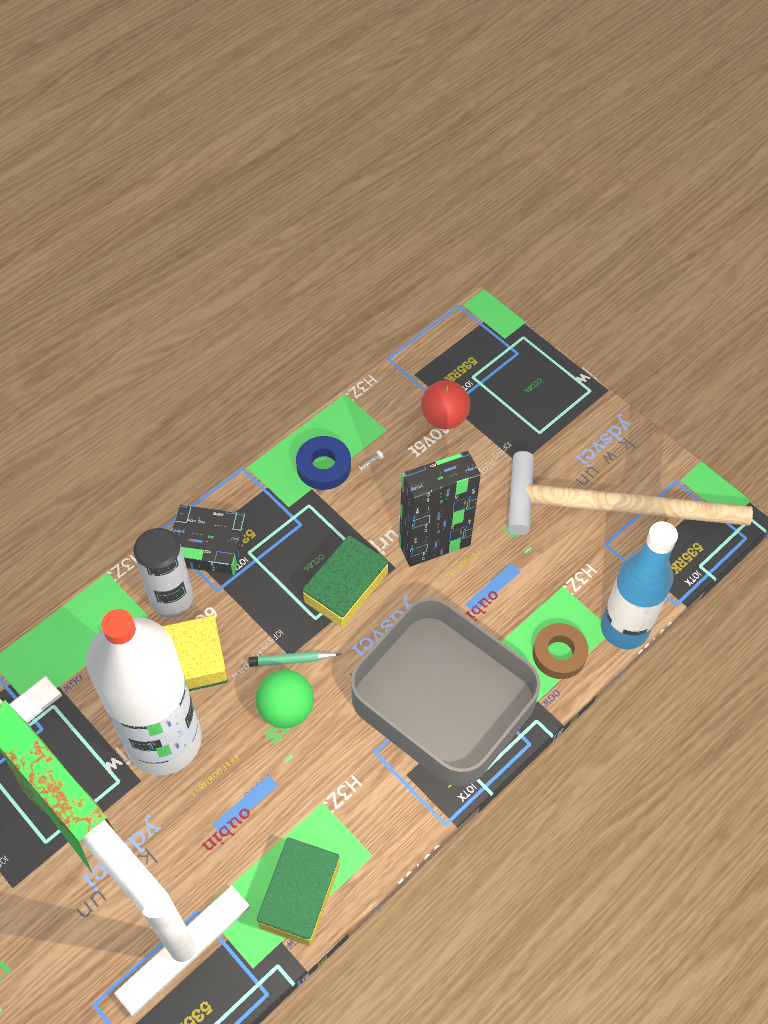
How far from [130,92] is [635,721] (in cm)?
198.5

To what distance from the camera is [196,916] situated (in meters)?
1.35

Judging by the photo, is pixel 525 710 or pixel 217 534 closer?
pixel 525 710

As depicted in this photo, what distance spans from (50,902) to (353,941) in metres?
0.87

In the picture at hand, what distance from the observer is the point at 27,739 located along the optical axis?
1.21 meters

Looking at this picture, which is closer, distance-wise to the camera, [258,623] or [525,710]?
[525,710]

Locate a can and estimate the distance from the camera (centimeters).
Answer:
[164,572], 143.2 centimeters

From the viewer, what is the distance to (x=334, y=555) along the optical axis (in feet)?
5.05

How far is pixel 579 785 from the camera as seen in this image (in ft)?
7.41

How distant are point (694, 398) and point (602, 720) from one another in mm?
773

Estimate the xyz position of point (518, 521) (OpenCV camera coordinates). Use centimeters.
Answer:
(16.8, 1.2, 157.7)

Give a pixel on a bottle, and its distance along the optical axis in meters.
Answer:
(640,589), 1.395 meters

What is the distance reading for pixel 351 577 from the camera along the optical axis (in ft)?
5.00

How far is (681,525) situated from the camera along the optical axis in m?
1.61

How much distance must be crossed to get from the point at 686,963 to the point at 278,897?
1053 millimetres

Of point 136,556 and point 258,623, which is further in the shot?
point 258,623

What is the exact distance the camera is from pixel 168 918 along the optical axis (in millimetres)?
1167

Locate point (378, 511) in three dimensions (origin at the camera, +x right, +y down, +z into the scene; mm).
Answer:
(-7, -1, 1613)

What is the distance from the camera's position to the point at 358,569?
1.53 m
